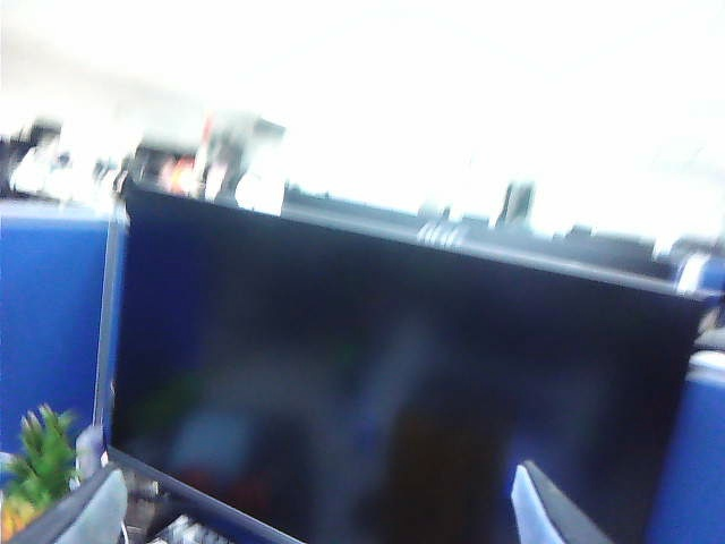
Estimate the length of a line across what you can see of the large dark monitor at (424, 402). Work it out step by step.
Physical size ≈ 61.8 cm
Opposite edges: (119, 346), (666, 448)
Size in the image = √((666 - 119)² + (448 - 346)²) = 556 px
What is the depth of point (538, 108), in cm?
224.4
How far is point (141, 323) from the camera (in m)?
0.650
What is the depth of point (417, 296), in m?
0.489
